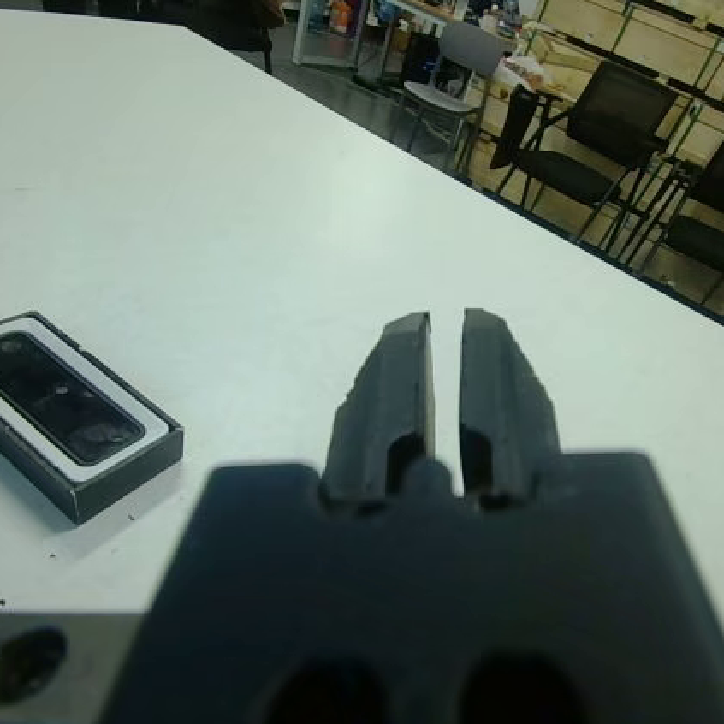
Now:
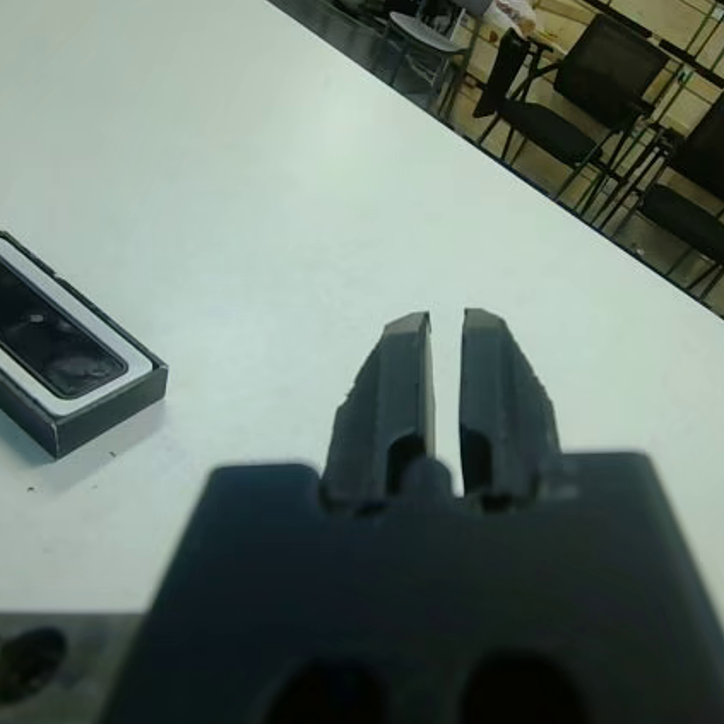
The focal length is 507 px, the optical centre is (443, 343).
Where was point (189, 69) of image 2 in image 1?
[211, 151]
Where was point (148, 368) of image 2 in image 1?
[164, 431]
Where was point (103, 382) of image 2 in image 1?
[122, 447]
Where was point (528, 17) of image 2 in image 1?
[535, 72]
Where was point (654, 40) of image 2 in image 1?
[661, 79]
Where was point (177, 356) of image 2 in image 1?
[195, 418]
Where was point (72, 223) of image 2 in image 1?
[101, 299]
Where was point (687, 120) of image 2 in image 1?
[703, 151]
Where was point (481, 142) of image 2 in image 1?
[500, 192]
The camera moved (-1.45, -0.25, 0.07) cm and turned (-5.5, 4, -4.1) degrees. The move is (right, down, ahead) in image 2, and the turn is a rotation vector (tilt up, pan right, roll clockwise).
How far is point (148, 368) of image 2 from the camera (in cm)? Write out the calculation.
Same point in image 1: (164, 431)
Lens distortion: small
With the camera's turn undone = (164, 431) rotated by (5.5, -4, 4.1) degrees = (115, 362)
Disparity in x = 115 - 148 = -33 px
Pixels from centre = 115 - 443 = -328 px
Depth = (focal length × move right - pixels from centre × move ahead) / disparity = (507 × (-1.45) - (-328) × 0.07) / (-33) = (-735.15 - (-22.96)) / (-33) = -712.19 / (-33) = 21.6 cm
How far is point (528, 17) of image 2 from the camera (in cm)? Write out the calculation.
Same point in image 1: (535, 72)
Lens distortion: small
With the camera's turn undone = (535, 72) rotated by (5.5, -4, 4.1) degrees = (525, 16)
Disparity in x = 525 - 528 = -3 px, too small to triangulate
Depth by eye ≈ 241.9 cm
